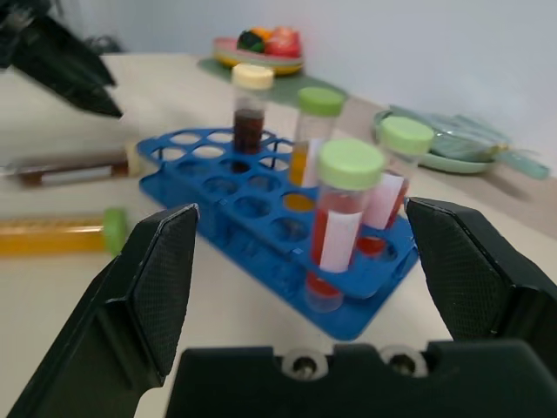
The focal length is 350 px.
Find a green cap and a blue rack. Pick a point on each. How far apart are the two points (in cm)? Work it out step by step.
Green cap: pixel (351, 165), depth: about 16.8 cm
Blue rack: pixel (238, 191), depth: about 26.4 cm
Offset across the image: about 6.5 cm
Depth offset = 26.4 - 16.8 = 9.6 cm
Straight-line distance = sqrt(offset across the image^2 + depth offset^2) = sqrt(6.5^2 + 9.6^2) = 11.6 cm
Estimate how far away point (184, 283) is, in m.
0.087
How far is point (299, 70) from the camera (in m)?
0.740
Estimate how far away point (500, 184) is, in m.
0.448
